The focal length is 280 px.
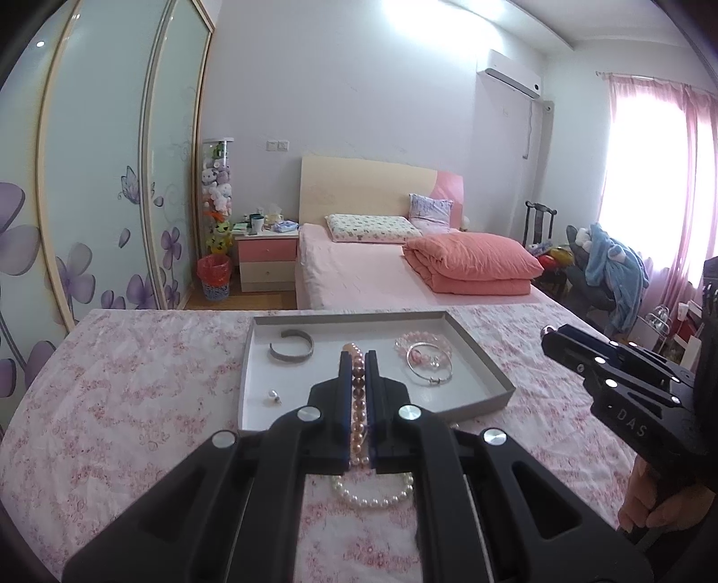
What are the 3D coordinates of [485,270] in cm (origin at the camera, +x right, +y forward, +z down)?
(63.9, 127.4, -11.0)

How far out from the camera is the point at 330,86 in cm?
177.3

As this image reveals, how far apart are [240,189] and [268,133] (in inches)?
19.76

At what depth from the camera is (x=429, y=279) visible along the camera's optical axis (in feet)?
4.613

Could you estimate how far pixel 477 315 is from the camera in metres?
0.539

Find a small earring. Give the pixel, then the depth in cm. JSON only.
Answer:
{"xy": [273, 396], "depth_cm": 29.9}

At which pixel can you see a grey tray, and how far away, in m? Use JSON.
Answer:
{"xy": [489, 368], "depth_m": 0.351}

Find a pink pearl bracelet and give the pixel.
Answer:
[358,395]

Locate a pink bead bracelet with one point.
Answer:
(415, 337)

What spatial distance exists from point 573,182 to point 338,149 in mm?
2423

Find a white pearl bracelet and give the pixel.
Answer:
(373, 491)

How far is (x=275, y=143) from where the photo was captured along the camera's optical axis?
6.215ft

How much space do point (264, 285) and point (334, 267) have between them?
31.80 inches

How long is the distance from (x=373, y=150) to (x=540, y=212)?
1749mm

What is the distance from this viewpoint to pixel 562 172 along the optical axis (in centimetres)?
218.7

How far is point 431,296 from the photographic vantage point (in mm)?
1300

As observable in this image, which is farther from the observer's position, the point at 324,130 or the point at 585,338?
the point at 324,130

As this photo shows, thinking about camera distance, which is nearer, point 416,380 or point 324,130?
point 416,380

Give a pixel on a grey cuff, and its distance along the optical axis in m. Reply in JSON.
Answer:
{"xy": [291, 351], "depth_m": 0.382}

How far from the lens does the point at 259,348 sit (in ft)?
1.236

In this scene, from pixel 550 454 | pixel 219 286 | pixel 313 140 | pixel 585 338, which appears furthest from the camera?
pixel 313 140

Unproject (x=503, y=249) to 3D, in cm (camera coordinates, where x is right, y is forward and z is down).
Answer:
(80.1, 135.5, -23.7)

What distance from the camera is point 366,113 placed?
6.388ft
